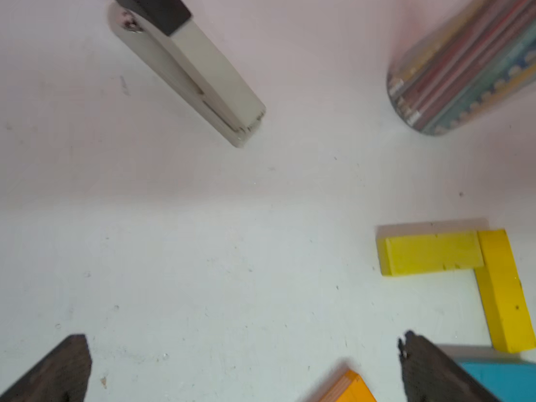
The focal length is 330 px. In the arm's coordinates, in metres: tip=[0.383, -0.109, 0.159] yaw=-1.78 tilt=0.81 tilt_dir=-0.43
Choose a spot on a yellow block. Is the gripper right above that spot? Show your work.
Yellow block: at (498, 277)
Where the gripper would land: (196, 313)
Error right in the image ≈ 0.244 m
Error up in the image ≈ 0.022 m
Image right, in the arm's axes = (cos(yaw), sin(yaw)) = (cos(-1.78), sin(-1.78)) = (-0.208, -0.978)
Image up, in the arm's axes = (-sin(yaw), cos(yaw)) = (0.978, -0.208)
Move = error right × image right + error up × image up = 0.244 × (-0.208, -0.978) + 0.022 × (0.978, -0.208) = (-0.029, -0.243) m
New position = tip + move = (0.383, -0.109) + (-0.029, -0.243) = (0.354, -0.352) m
Distance to move = √((-0.029)² + (-0.243)²) = 0.245 m
Lined up (within 0.02 m)? 0.245 ≥ 0.02, so no
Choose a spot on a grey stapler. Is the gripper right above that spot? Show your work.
Grey stapler: at (151, 22)
Where the gripper would land: (196, 313)
Error right in the image ≈ -0.044 m
Error up in the image ≈ 0.178 m
Image right, in the arm's axes = (cos(yaw), sin(yaw)) = (cos(-1.78), sin(-1.78)) = (-0.208, -0.978)
Image up, in the arm's axes = (-sin(yaw), cos(yaw)) = (0.978, -0.208)
Move = error right × image right + error up × image up = -0.044 × (-0.208, -0.978) + 0.178 × (0.978, -0.208) = (0.183, 0.006) m
New position = tip + move = (0.383, -0.109) + (0.183, 0.006) = (0.566, -0.103) m
Distance to move = √(0.183² + 0.006²) = 0.183 m
Lined up (within 0.02 m)? 0.183 ≥ 0.02, so no
